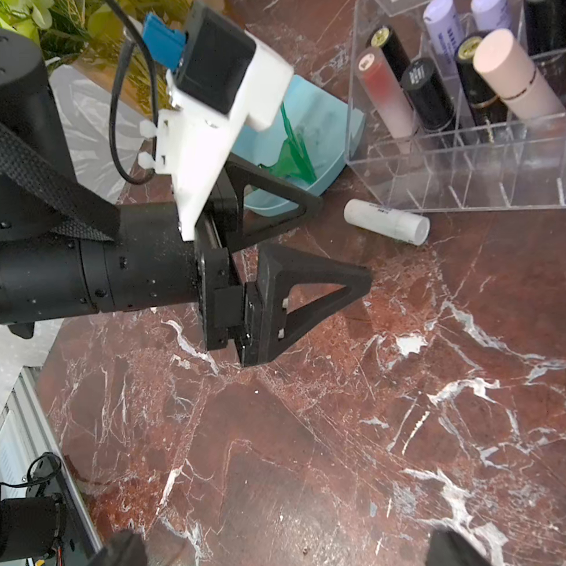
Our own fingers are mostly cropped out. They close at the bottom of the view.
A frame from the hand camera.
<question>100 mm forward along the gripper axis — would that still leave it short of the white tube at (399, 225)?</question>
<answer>yes</answer>
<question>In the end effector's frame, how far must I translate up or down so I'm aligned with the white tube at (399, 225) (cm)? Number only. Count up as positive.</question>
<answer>2.1</answer>
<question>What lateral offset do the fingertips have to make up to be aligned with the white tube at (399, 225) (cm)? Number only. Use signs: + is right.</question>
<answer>8.1</answer>
